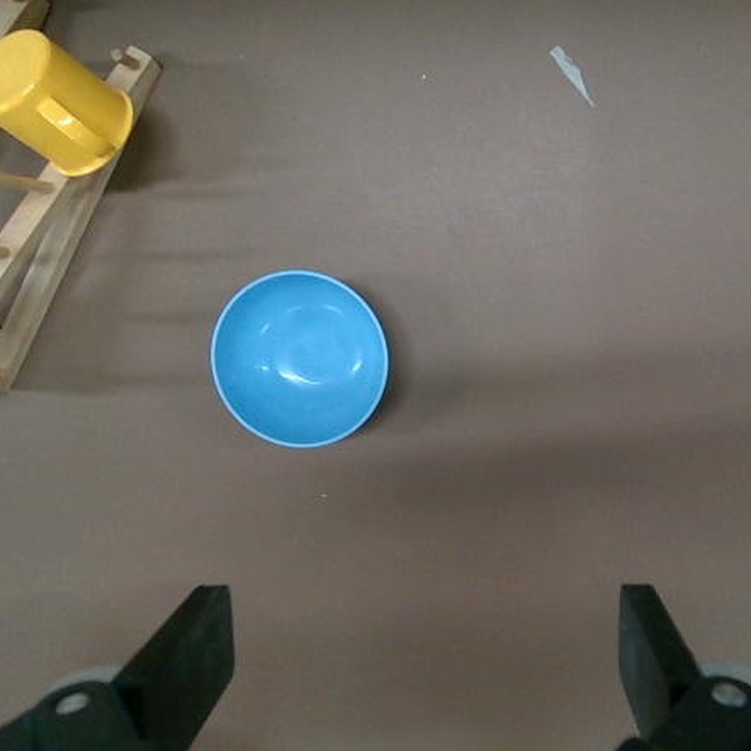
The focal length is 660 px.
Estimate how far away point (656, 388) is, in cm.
53.9
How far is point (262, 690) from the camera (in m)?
0.582
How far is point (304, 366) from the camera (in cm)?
53.1
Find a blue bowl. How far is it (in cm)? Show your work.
Location: (298, 359)
Edge pixels: (300, 271), (300, 447)
Size in pixels = 447 - 271 = 176 px
True size ≈ 13.5 cm
Depth = focal length × true size / size in pixels = 660 × 13.5 / 176 = 50.6 cm
